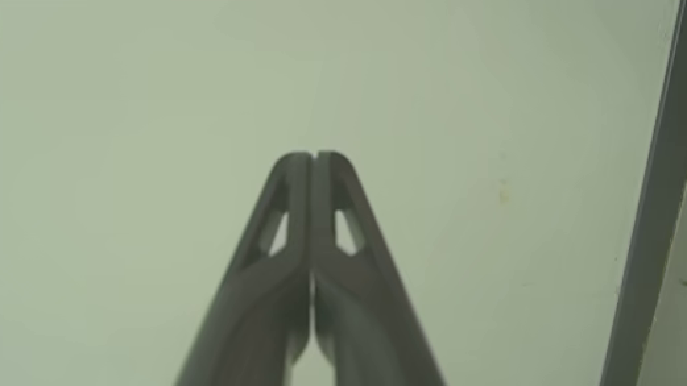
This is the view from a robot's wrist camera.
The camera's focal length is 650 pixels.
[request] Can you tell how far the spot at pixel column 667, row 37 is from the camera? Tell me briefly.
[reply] Close to 24.5 inches.
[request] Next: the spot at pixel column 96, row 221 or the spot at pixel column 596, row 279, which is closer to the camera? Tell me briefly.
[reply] The spot at pixel column 96, row 221, I think.
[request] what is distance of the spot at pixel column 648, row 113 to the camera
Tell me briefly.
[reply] About 26.1 inches from the camera.
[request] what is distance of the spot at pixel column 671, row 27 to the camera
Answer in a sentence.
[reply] I'd estimate 24.3 inches.
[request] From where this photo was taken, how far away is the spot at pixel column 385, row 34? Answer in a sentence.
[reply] The depth is 22.6 inches.
